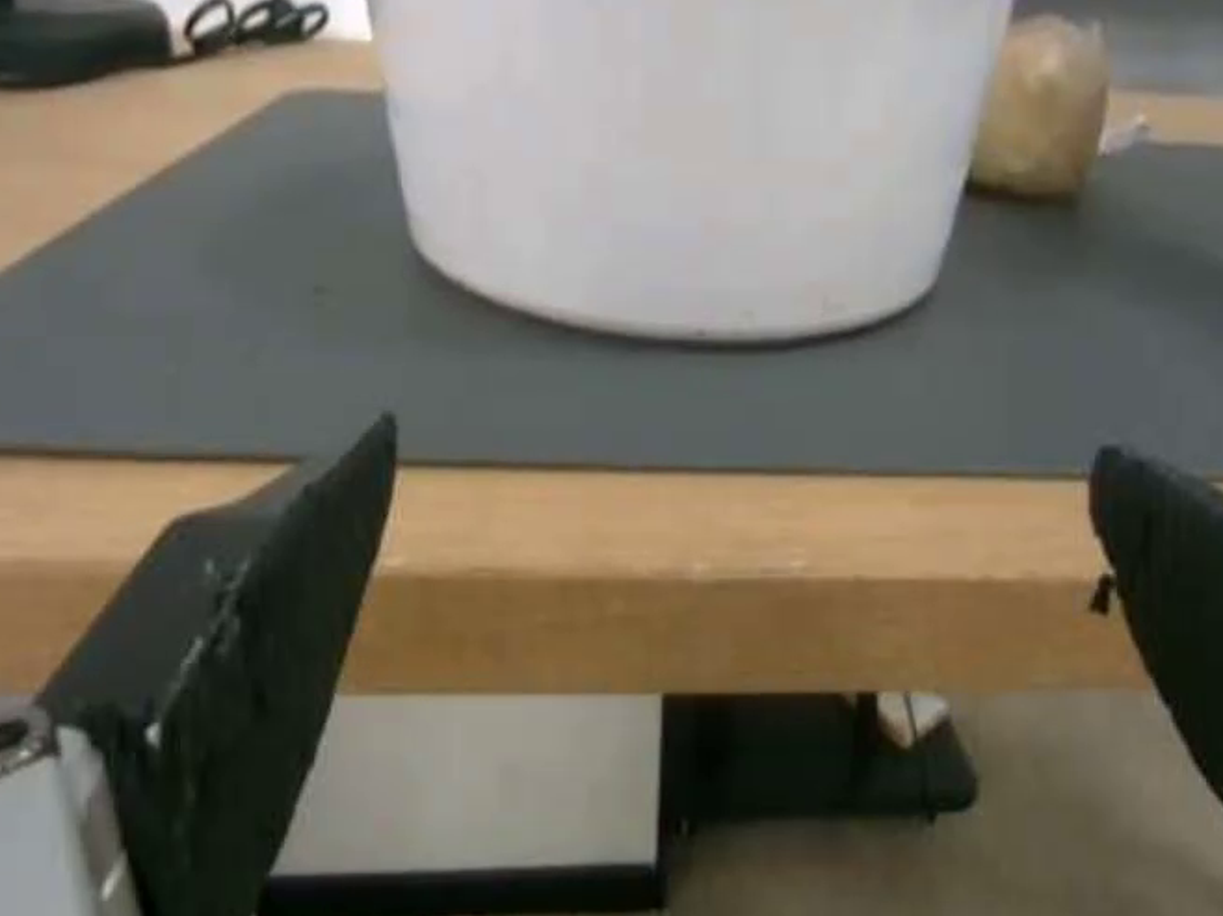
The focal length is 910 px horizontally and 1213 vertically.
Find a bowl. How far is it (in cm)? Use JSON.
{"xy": [690, 97], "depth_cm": 24.0}
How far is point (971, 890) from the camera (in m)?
1.160
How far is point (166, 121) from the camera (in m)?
0.487
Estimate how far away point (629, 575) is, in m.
0.197
